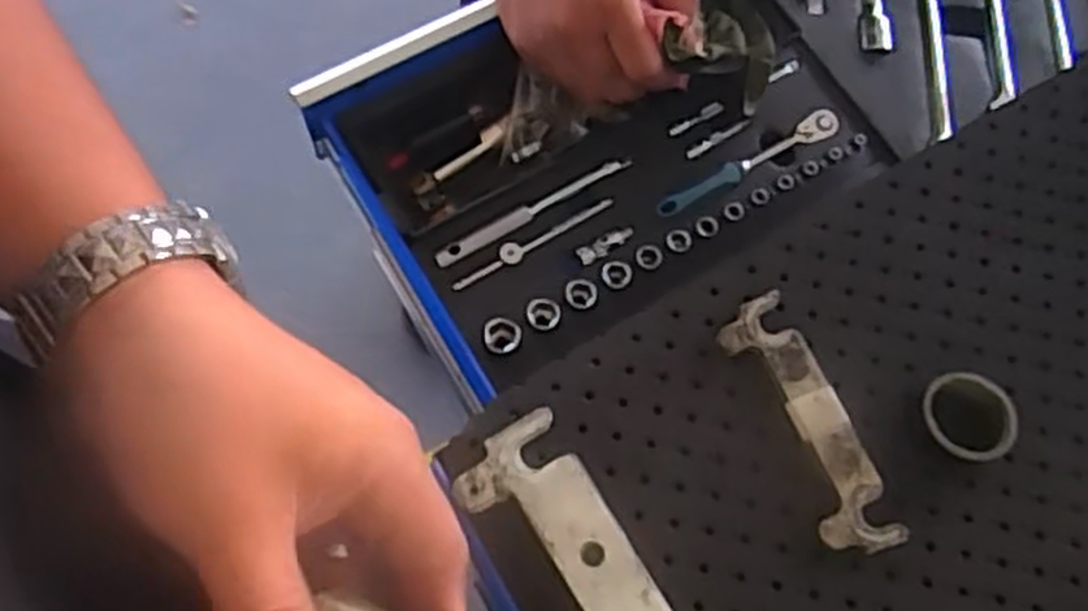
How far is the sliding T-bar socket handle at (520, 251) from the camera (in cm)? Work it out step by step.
Opposite edges: (449, 285), (614, 202)
Actual size ≈ 10.8 cm
Size in the image = √((614 - 449)² + (285 - 202)²) = 185 px
Focal length ≈ 950 px
Depth = focal length · actual size / size in the image = 950 · 10.8 / 185 = 55.5 cm
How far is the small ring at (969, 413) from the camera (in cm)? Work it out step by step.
Opposite edges: (922, 419), (1020, 419)
Actual size ≈ 4.4 cm
Size in the image = 1020 - 922 = 98 px
Depth = focal length · actual size / size in the image = 950 · 4.4 / 98 = 42.7 cm
